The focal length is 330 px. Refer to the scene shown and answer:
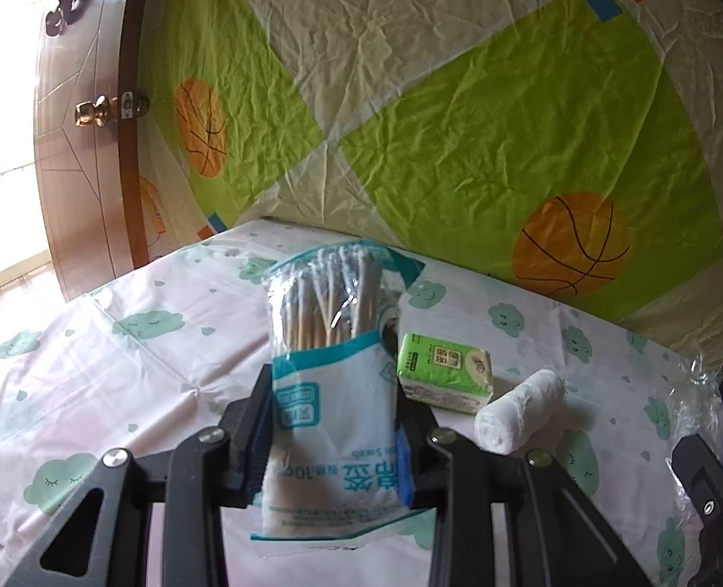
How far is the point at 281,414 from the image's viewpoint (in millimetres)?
94

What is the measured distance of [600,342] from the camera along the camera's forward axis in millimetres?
314

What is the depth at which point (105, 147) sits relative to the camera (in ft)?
1.473

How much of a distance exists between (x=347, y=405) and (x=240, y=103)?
457mm

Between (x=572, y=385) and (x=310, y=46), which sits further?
(x=310, y=46)

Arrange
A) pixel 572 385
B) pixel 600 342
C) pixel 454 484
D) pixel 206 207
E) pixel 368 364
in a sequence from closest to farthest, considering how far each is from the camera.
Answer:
1. pixel 454 484
2. pixel 368 364
3. pixel 572 385
4. pixel 600 342
5. pixel 206 207

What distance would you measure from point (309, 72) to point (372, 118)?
104 mm

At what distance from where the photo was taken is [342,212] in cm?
42.7

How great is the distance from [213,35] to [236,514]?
568 millimetres

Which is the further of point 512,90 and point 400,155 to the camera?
point 400,155

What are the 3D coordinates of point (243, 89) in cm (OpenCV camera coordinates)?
(-16.0, -29.1, 37.4)

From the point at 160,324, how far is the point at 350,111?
31.1 centimetres

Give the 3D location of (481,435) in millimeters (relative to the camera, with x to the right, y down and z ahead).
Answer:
(78, 90, 185)

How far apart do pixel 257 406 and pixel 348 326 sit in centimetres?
3.9

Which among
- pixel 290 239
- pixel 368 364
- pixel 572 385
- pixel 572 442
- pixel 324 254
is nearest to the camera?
pixel 368 364

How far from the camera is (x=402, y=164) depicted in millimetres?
355

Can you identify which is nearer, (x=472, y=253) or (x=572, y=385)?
(x=572, y=385)

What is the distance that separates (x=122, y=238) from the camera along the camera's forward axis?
1.778 ft

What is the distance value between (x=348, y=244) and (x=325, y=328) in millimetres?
36

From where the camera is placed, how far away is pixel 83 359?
0.612 ft

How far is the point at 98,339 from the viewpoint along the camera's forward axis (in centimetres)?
20.9

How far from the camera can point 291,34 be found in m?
0.315

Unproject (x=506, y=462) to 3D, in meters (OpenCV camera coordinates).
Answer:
(0.041, 0.046, 0.075)
